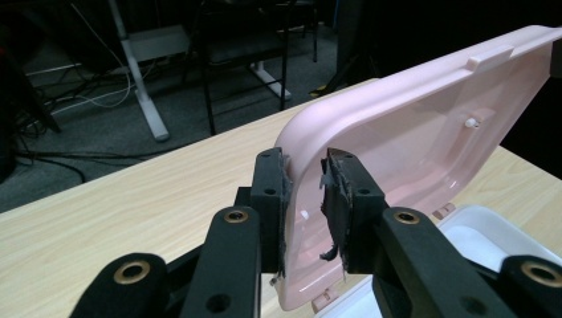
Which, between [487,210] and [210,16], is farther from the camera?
[210,16]

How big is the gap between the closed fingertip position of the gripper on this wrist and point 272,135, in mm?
428

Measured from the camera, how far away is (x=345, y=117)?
0.333 ft

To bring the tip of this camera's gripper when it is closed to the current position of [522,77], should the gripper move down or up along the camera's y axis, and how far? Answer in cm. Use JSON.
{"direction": "up", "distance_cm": 7.0}

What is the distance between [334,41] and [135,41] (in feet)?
5.135

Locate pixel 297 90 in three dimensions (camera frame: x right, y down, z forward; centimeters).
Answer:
(10.5, -43.7, 183.8)

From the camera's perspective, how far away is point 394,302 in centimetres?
6.6

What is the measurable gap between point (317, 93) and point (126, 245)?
1.582 m

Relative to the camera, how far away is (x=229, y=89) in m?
1.832

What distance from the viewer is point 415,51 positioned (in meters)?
1.208

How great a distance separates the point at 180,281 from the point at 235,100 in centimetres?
174.3

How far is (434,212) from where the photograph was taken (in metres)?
0.277

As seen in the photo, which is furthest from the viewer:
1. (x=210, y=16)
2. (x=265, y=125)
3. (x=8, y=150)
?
(x=8, y=150)

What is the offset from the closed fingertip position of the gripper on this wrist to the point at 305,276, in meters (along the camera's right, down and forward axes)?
(0.008, 0.078, 0.095)

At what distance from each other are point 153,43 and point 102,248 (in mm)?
1411

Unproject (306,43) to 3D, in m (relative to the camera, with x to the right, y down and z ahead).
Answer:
(0.212, -0.957, 2.363)

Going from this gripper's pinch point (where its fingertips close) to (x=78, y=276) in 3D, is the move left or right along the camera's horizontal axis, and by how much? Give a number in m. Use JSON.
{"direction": "left", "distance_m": 0.250}

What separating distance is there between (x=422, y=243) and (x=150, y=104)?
5.837 feet

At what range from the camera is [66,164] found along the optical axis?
132.1 centimetres

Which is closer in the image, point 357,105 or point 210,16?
point 357,105

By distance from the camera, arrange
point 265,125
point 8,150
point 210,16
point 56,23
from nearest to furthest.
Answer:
1. point 265,125
2. point 210,16
3. point 8,150
4. point 56,23

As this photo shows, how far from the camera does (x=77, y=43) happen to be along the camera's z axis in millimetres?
1623

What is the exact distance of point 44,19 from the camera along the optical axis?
4.876ft

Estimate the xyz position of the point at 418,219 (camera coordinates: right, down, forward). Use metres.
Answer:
(0.034, 0.015, 0.071)

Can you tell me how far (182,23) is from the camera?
1539 mm

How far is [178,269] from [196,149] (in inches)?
18.11

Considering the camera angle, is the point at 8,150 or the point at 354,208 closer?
the point at 354,208
